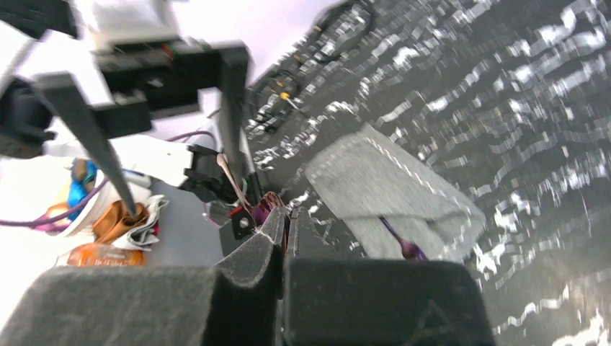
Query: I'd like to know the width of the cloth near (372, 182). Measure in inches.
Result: My estimate is 5.7 in.
